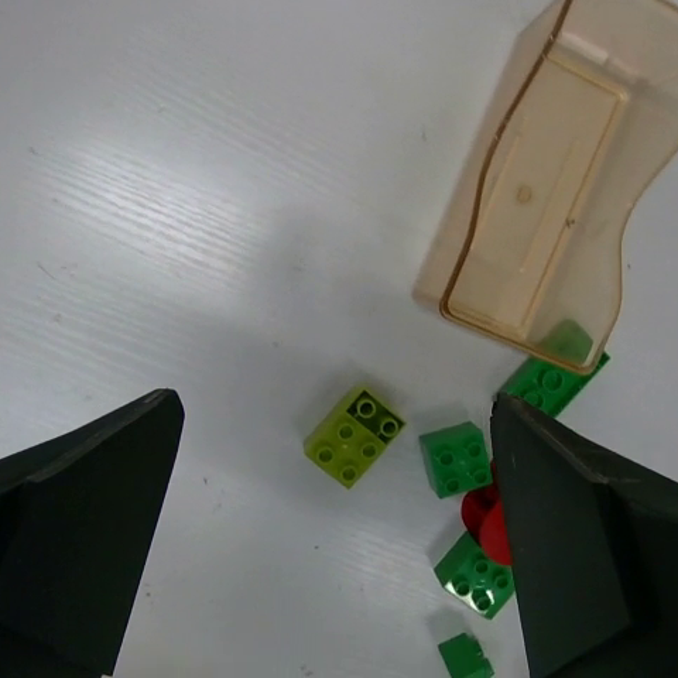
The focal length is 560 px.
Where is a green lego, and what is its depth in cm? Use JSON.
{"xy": [359, 427], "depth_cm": 28.7}
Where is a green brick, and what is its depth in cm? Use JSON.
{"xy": [482, 582], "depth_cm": 30.9}
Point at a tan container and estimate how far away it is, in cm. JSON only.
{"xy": [610, 81], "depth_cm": 29.8}
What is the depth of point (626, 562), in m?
0.071
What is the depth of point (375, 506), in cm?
31.5
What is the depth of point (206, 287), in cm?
28.5
